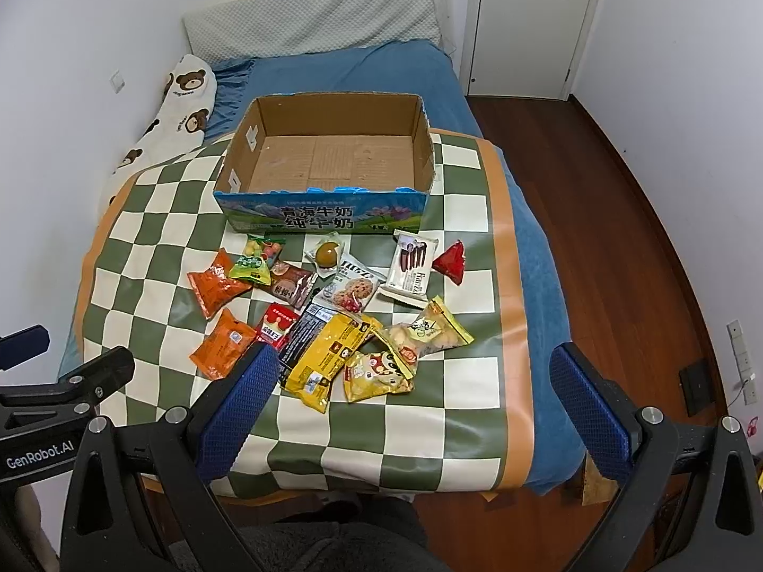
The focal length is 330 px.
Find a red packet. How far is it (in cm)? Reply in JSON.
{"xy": [449, 262], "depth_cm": 51.1}
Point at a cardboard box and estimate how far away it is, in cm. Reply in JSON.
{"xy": [308, 161], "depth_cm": 59.6}
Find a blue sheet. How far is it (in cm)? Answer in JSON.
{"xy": [414, 66], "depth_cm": 142.5}
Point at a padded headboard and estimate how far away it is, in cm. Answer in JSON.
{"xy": [367, 10], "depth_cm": 141.7}
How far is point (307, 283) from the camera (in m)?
0.49
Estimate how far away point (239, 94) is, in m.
1.32
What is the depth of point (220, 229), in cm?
50.8
